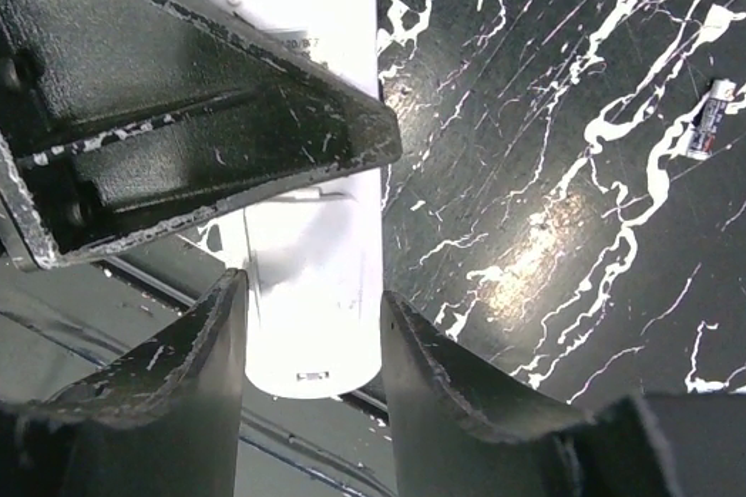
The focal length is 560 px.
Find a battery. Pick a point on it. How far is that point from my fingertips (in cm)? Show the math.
Where the fingertips would meet: at (322, 306), depth ≈ 14.9 cm
Battery: at (719, 98), depth ≈ 29.3 cm
Forward = object depth - fingertip depth = 29.3 - 14.9 = 14.4 cm
Right of the fingertips ≈ 20.9 cm
Down from the fingertips ≈ -9.1 cm
Straight-line distance = √(forward² + right² + down²) = √(14.4² + 20.9² + (-9.1)²) = 27.0 cm
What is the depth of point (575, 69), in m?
0.30
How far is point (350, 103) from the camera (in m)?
0.12
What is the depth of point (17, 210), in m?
0.11
